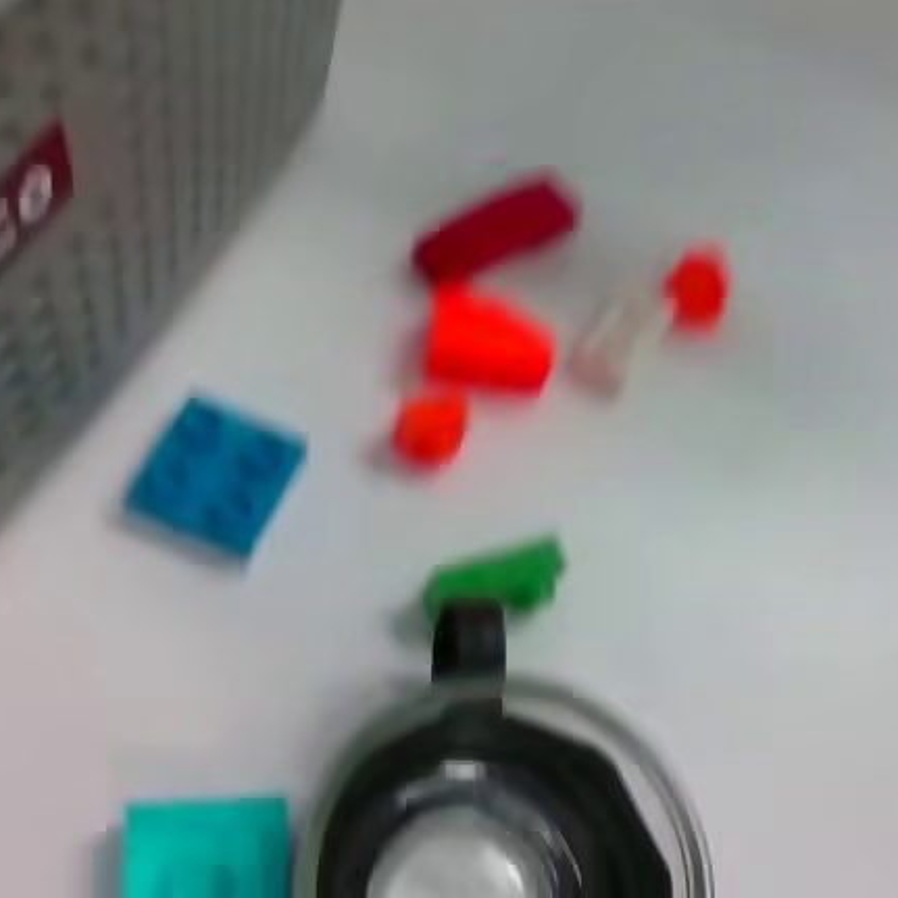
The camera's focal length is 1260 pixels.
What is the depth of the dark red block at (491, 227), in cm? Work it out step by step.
Real span ≈ 1.8 cm
Edge pixels: (479, 202), (507, 258)
Span in the image = √((507 − 479)² + (258 − 202)²) = 63 px
Depth = focal length × real span / span in the image = 1260 × 1.8 / 63 = 36.0 cm
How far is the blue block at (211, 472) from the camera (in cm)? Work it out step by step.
Real span ≈ 3.1 cm
Edge pixels: (157, 448), (278, 503)
Span in the image = √((278 − 157)² + (503 − 448)²) = 133 px
Depth = focal length × real span / span in the image = 1260 × 3.1 / 133 = 29.4 cm
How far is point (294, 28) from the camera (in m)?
0.29
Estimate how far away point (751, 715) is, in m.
0.31
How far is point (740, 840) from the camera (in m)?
0.29
